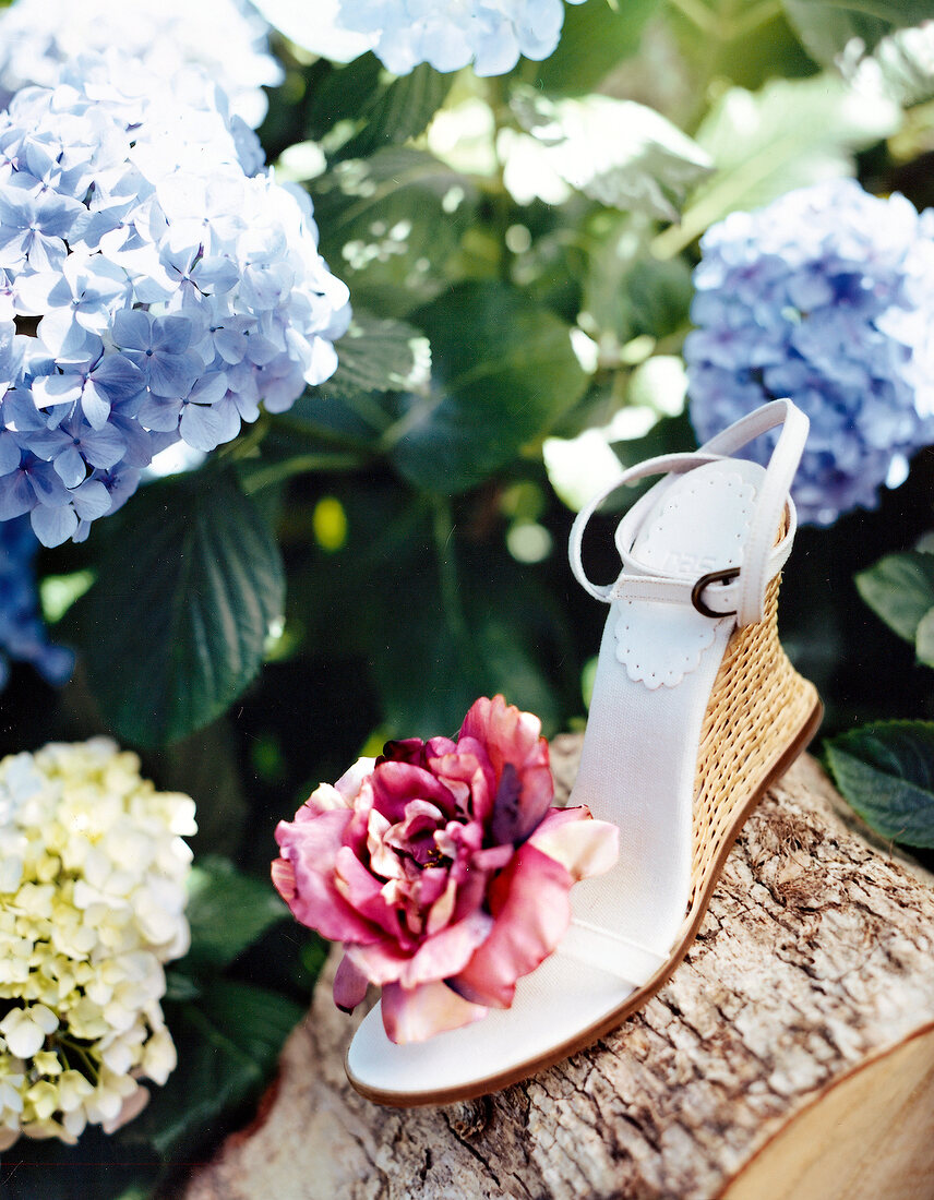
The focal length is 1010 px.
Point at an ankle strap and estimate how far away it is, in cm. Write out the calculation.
Pixel: (757, 535)
Endpoints: (603, 601), (809, 423)
Apparent span = √((809 − 603)² + (601 − 423)²) = 272 px
Physical span ≈ 8.6 cm
Depth = focal length × physical span / apparent span = 1010 × 8.6 / 272 = 31.9 cm
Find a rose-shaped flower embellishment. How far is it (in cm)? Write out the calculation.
Pixel: (441, 868)
Endpoints: (335, 1000), (547, 742)
Apparent span = √((547 − 335)² + (1000 − 742)²) = 334 px
Physical span ≈ 9.5 cm
Depth = focal length × physical span / apparent span = 1010 × 9.5 / 334 = 28.7 cm
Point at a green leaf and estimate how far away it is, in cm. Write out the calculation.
Pixel: (180, 607)
Endpoints: (136, 743), (224, 471)
Apparent span = √((224 − 136)² + (743 − 471)²) = 286 px
Physical span ≈ 11.5 cm
Depth = focal length × physical span / apparent span = 1010 × 11.5 / 286 = 40.6 cm
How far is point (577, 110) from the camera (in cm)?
39.4
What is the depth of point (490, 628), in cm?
42.4
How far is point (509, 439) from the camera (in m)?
0.414
